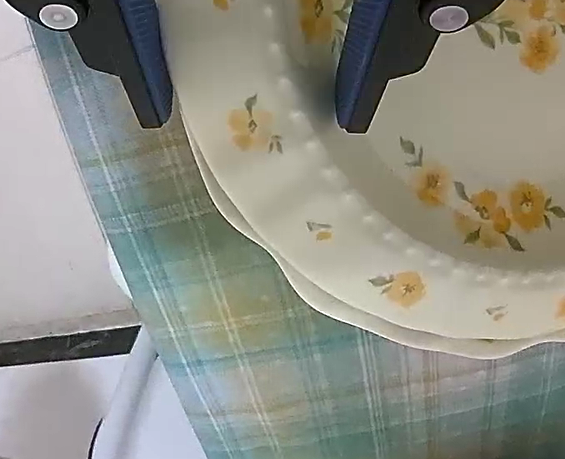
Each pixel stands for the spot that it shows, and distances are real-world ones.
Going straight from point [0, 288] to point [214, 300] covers 42.6 inches.
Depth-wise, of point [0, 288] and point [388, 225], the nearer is point [388, 225].
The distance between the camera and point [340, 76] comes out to 4.6 inches.
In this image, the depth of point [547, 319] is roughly 5.9 inches.
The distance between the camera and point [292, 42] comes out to 4.5 inches.
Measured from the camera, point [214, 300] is 7.8 inches away.
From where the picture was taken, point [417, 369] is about 8.5 inches away.
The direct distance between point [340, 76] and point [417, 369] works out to 5.8 inches.
